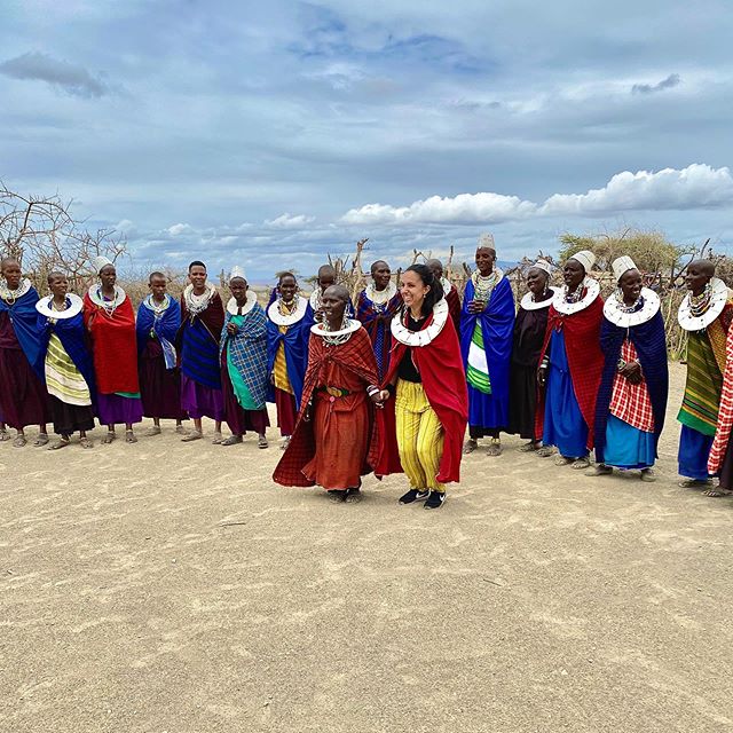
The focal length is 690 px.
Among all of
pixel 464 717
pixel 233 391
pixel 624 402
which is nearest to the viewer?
pixel 464 717

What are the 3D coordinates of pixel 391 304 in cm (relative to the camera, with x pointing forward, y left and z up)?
(686, -24, 62)

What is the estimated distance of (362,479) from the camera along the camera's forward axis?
6.26 m

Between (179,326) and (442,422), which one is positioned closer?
(442,422)

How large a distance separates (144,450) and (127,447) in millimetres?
292

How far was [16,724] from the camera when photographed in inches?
110

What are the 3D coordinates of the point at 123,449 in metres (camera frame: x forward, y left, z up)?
(7.64, 2.68, -0.92)

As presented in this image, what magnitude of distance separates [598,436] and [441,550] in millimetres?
2347

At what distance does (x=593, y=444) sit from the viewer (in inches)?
245

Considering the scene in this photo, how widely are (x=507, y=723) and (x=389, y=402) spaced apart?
9.37 ft

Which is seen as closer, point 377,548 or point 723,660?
point 723,660

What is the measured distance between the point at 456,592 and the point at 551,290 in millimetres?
4080

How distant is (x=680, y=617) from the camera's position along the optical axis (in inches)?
140

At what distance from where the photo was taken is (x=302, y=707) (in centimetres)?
285

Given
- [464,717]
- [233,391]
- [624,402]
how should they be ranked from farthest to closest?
1. [233,391]
2. [624,402]
3. [464,717]

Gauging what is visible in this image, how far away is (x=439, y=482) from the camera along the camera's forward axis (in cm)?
515

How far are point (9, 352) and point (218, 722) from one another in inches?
240

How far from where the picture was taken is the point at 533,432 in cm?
711

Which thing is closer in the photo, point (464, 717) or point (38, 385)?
point (464, 717)

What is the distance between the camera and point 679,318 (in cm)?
571

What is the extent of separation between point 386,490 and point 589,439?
6.47 feet

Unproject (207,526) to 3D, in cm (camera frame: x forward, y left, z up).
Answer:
(505, 116, -116)

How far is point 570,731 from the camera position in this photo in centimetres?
267
